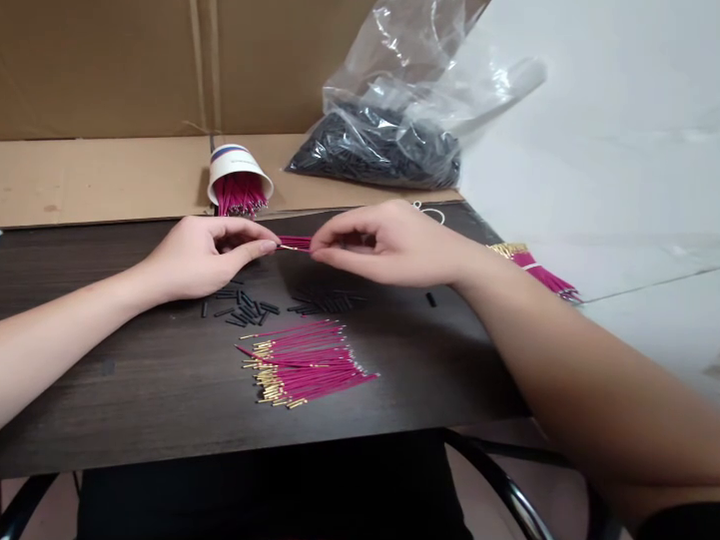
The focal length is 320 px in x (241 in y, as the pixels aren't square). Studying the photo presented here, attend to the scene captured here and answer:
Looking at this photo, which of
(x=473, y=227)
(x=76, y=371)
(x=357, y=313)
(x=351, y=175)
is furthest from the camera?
(x=473, y=227)

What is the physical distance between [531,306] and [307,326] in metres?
0.175

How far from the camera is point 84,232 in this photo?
0.286 meters

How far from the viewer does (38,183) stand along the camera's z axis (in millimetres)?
288

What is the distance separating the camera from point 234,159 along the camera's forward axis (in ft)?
1.091

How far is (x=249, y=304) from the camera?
30.1 cm

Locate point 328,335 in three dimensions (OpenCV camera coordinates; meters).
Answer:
(-0.030, 0.083, 0.310)

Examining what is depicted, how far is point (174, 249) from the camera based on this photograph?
234 mm

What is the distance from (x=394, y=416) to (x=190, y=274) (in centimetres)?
23.3

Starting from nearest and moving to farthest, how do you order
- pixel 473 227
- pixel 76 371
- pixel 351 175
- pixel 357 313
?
1. pixel 76 371
2. pixel 357 313
3. pixel 351 175
4. pixel 473 227

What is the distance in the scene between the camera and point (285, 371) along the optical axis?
0.886 feet

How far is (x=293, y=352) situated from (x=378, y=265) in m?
0.127

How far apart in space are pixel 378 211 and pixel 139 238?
0.848ft

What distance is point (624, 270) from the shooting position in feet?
1.318

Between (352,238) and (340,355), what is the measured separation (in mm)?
152

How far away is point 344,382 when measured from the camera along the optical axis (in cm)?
28.5

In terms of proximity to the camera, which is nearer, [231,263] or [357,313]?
[231,263]

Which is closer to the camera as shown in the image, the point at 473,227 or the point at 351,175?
the point at 351,175

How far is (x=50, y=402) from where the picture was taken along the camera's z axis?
0.623ft

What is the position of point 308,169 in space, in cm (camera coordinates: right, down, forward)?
(-6.8, -17.7, 42.9)

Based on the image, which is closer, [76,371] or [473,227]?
[76,371]

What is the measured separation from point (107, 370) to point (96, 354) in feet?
0.073

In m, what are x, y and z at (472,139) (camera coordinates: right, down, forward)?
(0.132, -0.217, 0.470)
